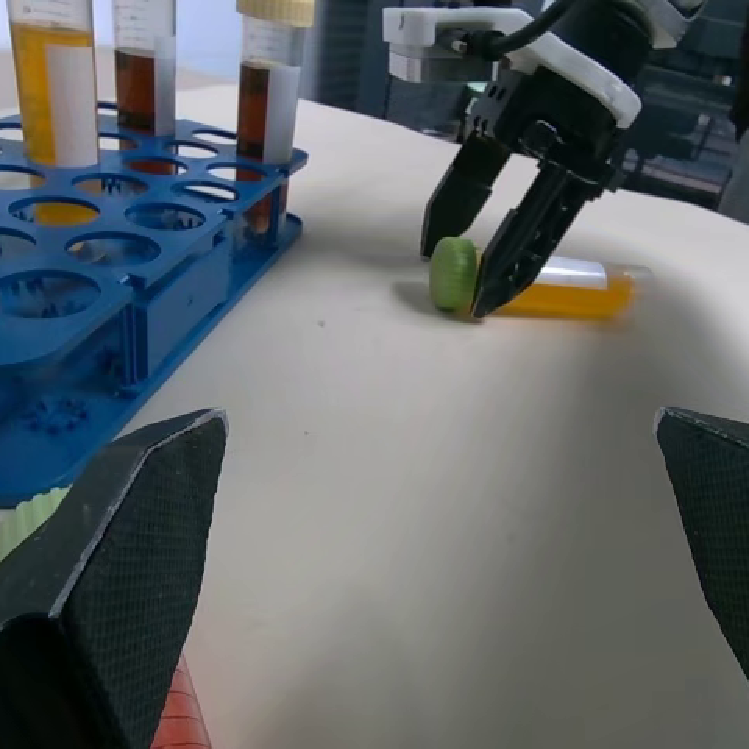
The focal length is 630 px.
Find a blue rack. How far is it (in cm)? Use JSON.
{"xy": [27, 351], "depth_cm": 14.4}
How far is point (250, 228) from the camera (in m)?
0.318
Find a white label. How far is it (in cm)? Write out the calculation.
Pixel: (67, 63)
Edge pixels: (68, 45), (79, 166)
Size in pixels = √((79 − 68)² + (166 − 45)²) = 121 px
True size ≈ 4.4 cm
Distance from the camera = focal length × true size / size in pixels = 630 × 4.4 / 121 = 22.9 cm
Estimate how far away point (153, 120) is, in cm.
30.4
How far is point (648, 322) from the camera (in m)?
0.344
